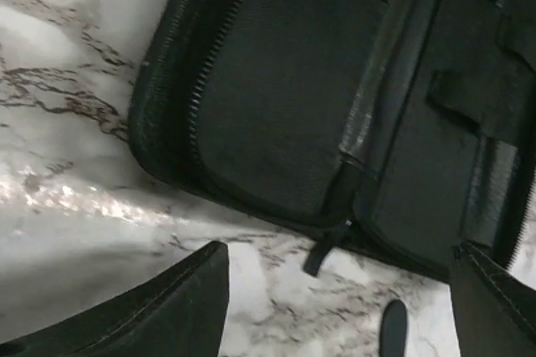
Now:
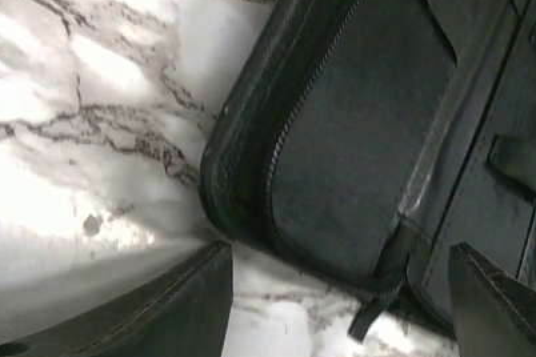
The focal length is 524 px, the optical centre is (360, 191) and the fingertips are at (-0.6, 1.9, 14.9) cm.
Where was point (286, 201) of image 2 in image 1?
[220, 148]
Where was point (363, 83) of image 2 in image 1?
[287, 27]
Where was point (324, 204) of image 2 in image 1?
[261, 148]
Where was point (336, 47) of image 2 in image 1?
out of view
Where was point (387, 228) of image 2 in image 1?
[330, 167]
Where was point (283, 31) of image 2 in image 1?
out of view
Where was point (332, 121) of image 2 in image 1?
[259, 67]
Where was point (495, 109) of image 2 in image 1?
[432, 45]
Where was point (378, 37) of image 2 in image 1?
out of view
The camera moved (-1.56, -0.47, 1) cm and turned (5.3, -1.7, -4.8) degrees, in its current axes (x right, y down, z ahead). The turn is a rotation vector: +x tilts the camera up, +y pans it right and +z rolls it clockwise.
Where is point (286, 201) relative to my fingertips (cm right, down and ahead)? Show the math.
Same point in image 1: (220, 148)
Lens distortion: small
With the camera's turn undone = (220, 148) rotated by (-5.3, 1.7, 4.8) degrees = (239, 186)
Shift in x = 239 - 286 = -47 px
Pixels from centre = 239 - 360 = -121 px
Depth = (focal length · move right - pixels from centre · move ahead) / shift = (524 · (-1.56) - (-121) · 1) / (-47) = (-817.44 - (-121)) / (-47) = -696.44 / (-47) = 14.8 cm
Right of the camera = (x - centre x) · depth / focal length = (286 - 360) · 14.8 / 524 = -2.1 cm
Down from the camera = (y - centre y) · depth / focal length = (201 - 191) · 14.8 / 524 = 0.3 cm
Offset = (right, down, depth) - fingertips = (-2.1, 0.3, 14.8) - (-0.6, 1.9, 14.9) = (-1.5, -1.6, -0.1) cm
Is that point where the fingertips would close? maybe
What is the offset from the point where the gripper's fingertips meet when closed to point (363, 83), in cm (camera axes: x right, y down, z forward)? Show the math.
Same point in image 1: (287, 27)
Lens distortion: small
With the camera's turn undone = (287, 27) rotated by (-5.3, 1.7, 4.8) degrees = (316, 75)
Shift in x = 316 - 363 = -47 px
Pixels from centre = 316 - 360 = -44 px
Depth = (focal length · move right - pixels from centre · move ahead) / shift = (524 · (-1.56) - (-44) · 1) / (-47) = (-817.44 - (-44)) / (-47) = -773.44 / (-47) = 16.5 cm
Right of the camera = (x - centre x) · depth / focal length = (363 - 360) · 16.5 / 524 = 0.1 cm
Down from the camera = (y - centre y) · depth / focal length = (83 - 191) · 16.5 / 524 = -3.4 cm
Offset = (right, down, depth) - fingertips = (0.1, -3.4, 16.5) - (-0.6, 1.9, 14.9) = (0.7, -5.3, 1.6) cm
Is that point where the fingertips would close? no
